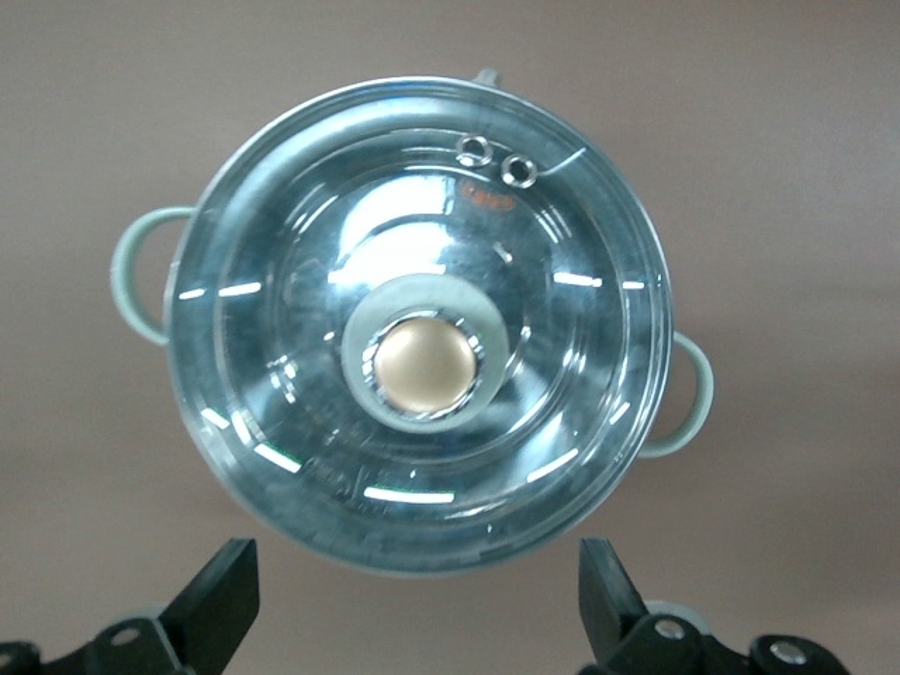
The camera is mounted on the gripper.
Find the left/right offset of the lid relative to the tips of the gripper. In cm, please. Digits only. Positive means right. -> -0.3
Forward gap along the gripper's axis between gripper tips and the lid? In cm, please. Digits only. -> 5.8
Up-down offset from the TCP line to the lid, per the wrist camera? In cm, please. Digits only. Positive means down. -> -7.2
